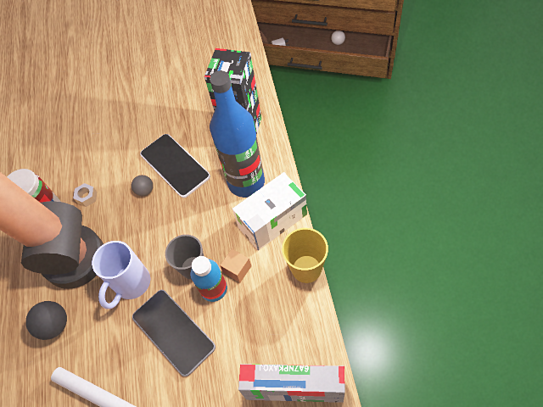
> Judging from the image, how far is the block near (236, 265) from the cup near (305, 253)? Roughly is fine. Say it as you would aloud.
thirteen centimetres
> depth of the box near (271, 211)
Roughly is fine. Say it as you would aloud.
ninety-four centimetres
> Guess how far the cup near (305, 253) is from the lens. Roughly is fine. Say it as you would aloud.
ninety-seven centimetres
> From the camera's point of view, how much farther is pixel (459, 314) than pixel (222, 52)? Roughly is fine. Say it as you would aloud.
sixty-five centimetres
> Depth of the nut near (83, 191) from the viewer? Roughly is fine. Say it as you would aloud.
one hundred eight centimetres
> Pixel (317, 172) further away than pixel (70, 262)?
yep
